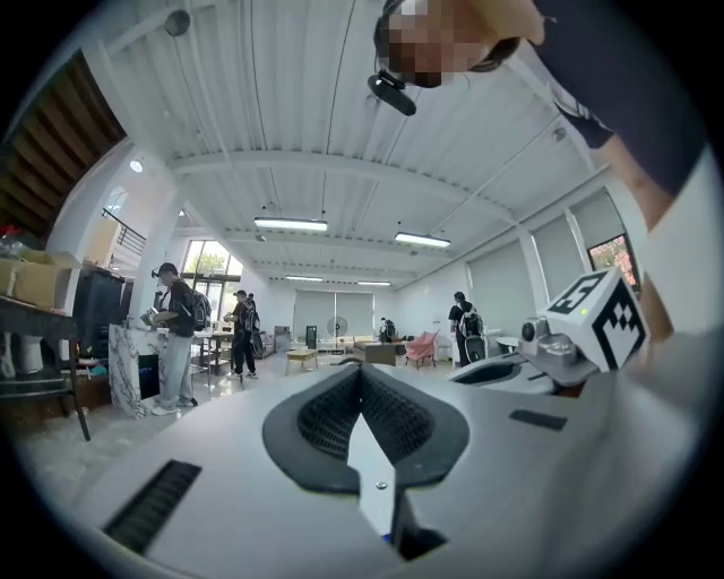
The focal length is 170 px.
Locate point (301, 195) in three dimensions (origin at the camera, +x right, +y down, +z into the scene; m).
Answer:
(-0.876, -1.307, 2.271)

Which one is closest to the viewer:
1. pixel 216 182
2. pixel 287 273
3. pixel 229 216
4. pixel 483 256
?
pixel 216 182

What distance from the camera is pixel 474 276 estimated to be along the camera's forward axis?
12.115 feet

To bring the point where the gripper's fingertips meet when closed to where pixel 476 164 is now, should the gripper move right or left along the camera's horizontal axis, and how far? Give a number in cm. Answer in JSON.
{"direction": "right", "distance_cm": 144.5}

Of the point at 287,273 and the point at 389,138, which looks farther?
the point at 287,273

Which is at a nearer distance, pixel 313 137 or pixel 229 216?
pixel 313 137

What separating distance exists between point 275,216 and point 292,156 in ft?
4.68

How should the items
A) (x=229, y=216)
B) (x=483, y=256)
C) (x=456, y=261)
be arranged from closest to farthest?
1. (x=229, y=216)
2. (x=483, y=256)
3. (x=456, y=261)

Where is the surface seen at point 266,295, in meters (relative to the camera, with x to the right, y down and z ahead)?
(-2.966, 0.376, 4.943)

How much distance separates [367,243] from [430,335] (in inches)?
107.34

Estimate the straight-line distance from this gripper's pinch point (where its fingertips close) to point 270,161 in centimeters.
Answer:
216.2

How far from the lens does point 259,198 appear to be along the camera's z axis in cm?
224.6

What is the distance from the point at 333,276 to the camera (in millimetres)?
4881

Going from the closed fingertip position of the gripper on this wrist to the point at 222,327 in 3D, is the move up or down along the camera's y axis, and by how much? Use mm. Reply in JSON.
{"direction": "down", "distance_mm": 917}

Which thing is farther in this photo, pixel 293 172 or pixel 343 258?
pixel 343 258

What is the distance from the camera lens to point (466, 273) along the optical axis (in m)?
3.81

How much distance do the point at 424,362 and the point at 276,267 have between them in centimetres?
488.1

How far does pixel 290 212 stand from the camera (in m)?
2.63

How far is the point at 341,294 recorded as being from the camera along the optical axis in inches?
190.20

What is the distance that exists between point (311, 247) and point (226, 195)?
82.66 inches

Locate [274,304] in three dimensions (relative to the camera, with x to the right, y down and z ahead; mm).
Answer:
(-2704, 657, 4965)

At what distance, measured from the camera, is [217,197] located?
204.9 cm

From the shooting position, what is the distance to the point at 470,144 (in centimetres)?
138.8

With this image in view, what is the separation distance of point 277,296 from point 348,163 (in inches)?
177.67

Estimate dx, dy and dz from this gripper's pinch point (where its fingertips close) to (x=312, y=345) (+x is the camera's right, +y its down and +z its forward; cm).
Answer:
(-127.9, 157.5, 414.2)

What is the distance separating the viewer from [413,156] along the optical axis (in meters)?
1.67

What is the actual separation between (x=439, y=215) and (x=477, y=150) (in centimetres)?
133.8
